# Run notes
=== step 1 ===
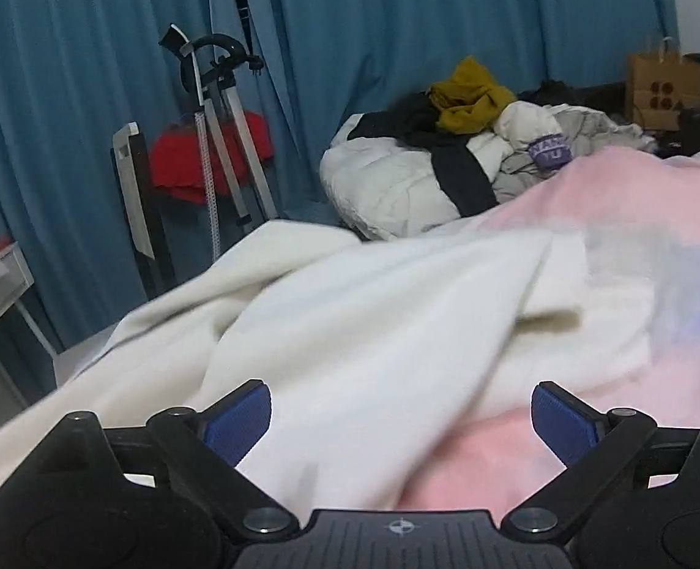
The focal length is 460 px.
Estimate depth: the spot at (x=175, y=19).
about 1.27 m
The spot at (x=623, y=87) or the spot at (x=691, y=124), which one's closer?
the spot at (x=691, y=124)
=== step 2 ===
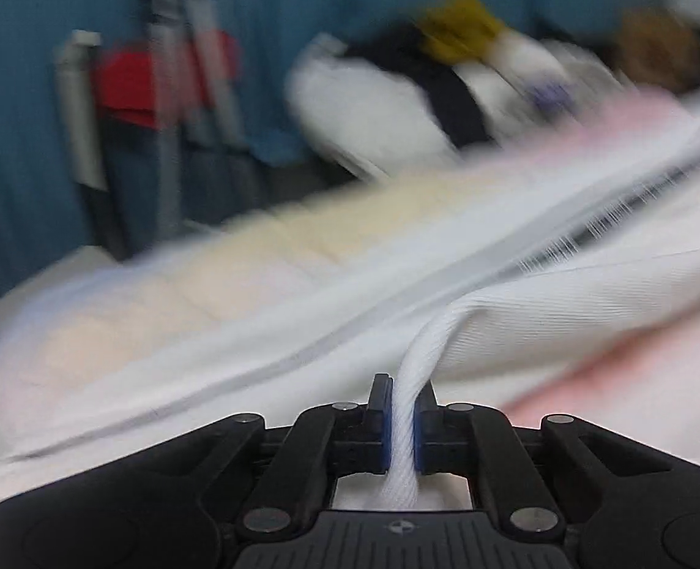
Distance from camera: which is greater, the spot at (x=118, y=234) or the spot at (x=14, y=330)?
the spot at (x=118, y=234)
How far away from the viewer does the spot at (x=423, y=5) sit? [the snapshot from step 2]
about 1.28 m
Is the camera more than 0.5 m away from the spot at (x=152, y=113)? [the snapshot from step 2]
yes
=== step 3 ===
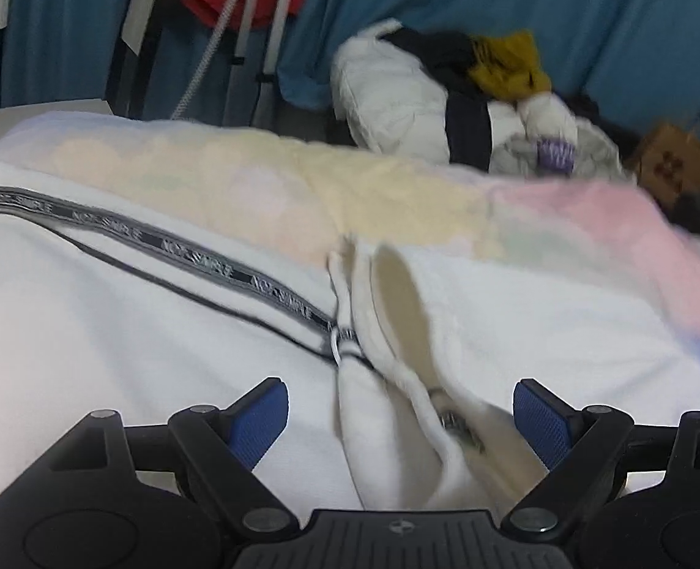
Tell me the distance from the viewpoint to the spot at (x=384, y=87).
about 1.06 m
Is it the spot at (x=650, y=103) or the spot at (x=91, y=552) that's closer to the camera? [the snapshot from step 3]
the spot at (x=91, y=552)
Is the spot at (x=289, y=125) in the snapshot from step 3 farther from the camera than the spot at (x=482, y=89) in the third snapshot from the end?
yes
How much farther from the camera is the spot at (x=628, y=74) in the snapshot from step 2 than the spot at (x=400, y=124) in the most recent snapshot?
0.31 m
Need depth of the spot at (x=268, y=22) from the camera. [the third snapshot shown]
about 1.21 m
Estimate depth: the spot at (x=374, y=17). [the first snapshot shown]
about 1.39 m
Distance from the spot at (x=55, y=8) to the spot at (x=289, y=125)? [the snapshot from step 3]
about 0.96 m
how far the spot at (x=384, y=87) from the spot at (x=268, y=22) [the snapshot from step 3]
about 0.48 m
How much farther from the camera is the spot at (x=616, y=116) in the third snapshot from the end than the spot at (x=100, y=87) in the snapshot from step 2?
0.65 m
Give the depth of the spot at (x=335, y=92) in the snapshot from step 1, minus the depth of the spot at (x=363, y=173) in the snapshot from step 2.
0.55 m
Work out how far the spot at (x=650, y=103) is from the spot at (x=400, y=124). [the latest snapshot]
about 1.30 m
